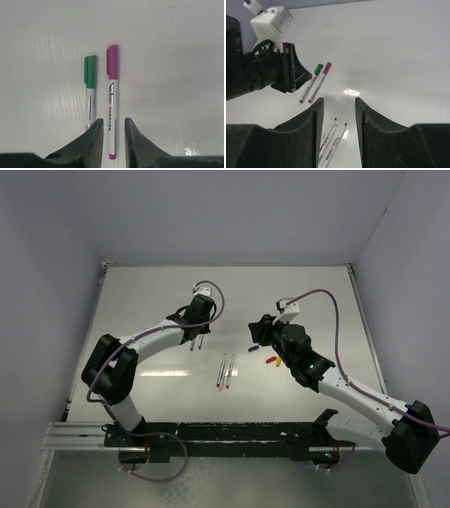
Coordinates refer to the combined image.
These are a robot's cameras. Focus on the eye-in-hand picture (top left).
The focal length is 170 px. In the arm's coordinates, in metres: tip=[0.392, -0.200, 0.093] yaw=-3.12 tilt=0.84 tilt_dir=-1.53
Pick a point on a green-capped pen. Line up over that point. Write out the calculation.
Green-capped pen: pixel (90, 91)
Going straight down, the gripper lands at: (117, 113)
Gap right in the picture ≈ -0.032 m
Gap up in the picture ≈ 0.027 m
Picture right, in the arm's axes = (cos(yaw), sin(yaw)) = (cos(-3.12), sin(-3.12)) = (-1.000, -0.022)
Picture up, in the arm's axes = (-sin(yaw), cos(yaw)) = (0.022, -1.000)
Move = gap right * picture right + gap up * picture up = -0.032 * (-1.000, -0.022) + 0.027 * (0.022, -1.000) = (0.033, -0.026) m
New position = tip + move = (0.392, -0.200) + (0.033, -0.026) = (0.425, -0.226) m
Length of the move = sqrt(0.033^2 + (-0.026)^2) = 0.042 m
Lined up already (within 0.02 m)? 0.042 >= 0.02, so no
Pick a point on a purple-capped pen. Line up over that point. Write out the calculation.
Purple-capped pen: pixel (112, 95)
Going straight down, the gripper lands at: (117, 113)
Gap right in the picture ≈ -0.007 m
Gap up in the picture ≈ 0.021 m
Picture right, in the arm's axes = (cos(yaw), sin(yaw)) = (cos(-3.12), sin(-3.12)) = (-1.000, -0.022)
Picture up, in the arm's axes = (-sin(yaw), cos(yaw)) = (0.022, -1.000)
Move = gap right * picture right + gap up * picture up = -0.007 * (-1.000, -0.022) + 0.021 * (0.022, -1.000) = (0.007, -0.021) m
New position = tip + move = (0.392, -0.200) + (0.007, -0.021) = (0.399, -0.221) m
Length of the move = sqrt(0.007^2 + (-0.021)^2) = 0.022 m
Lined up already (within 0.02 m)? 0.022 >= 0.02, so no
